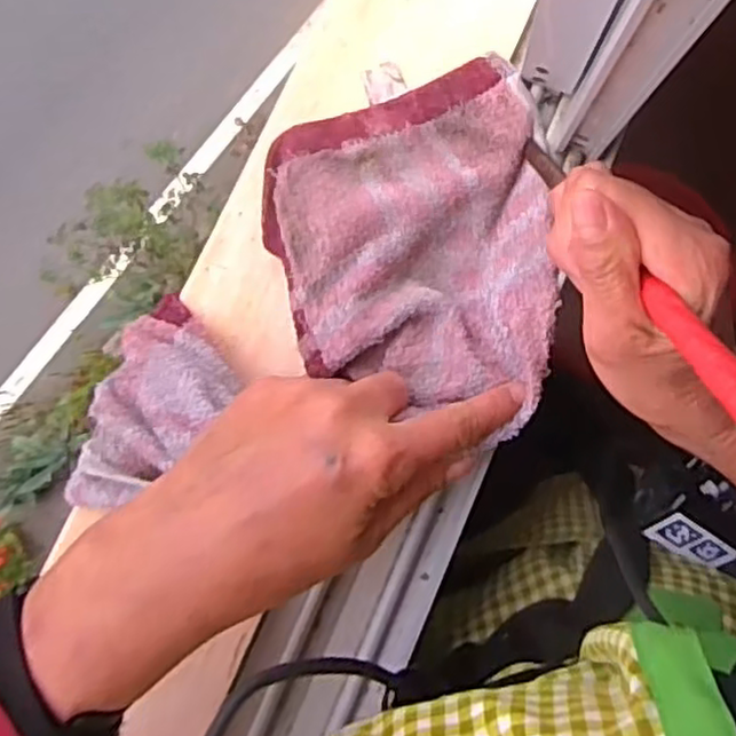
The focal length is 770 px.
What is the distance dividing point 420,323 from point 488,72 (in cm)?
13.6

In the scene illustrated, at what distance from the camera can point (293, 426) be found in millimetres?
312

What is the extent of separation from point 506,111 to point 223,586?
0.816 feet

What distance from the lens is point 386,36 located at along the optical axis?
398 mm

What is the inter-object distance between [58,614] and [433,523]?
17.1cm

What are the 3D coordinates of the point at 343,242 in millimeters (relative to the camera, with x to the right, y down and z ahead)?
(-10, -64, 374)

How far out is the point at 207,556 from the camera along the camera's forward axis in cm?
29.3

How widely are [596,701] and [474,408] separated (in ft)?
0.37

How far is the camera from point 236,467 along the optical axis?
30.9 centimetres

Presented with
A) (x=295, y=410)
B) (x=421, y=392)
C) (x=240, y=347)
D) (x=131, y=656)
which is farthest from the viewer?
(x=240, y=347)

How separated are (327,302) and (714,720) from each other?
22.6cm

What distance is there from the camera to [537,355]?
0.35m

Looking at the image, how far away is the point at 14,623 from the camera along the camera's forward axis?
0.30 m

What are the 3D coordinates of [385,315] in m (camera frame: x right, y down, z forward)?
(0.010, -0.029, 0.372)

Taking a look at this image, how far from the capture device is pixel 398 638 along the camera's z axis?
0.40 metres

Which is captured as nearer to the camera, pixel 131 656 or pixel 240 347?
pixel 131 656

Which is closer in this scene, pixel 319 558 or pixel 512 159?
pixel 319 558

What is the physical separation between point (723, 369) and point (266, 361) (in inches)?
9.65

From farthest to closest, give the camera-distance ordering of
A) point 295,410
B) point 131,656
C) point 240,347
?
1. point 240,347
2. point 295,410
3. point 131,656

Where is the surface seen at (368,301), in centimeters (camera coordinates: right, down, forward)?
(0.2, -3.6, 37.8)

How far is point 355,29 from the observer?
1.320ft

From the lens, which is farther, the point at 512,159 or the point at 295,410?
the point at 512,159

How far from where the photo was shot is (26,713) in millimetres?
286
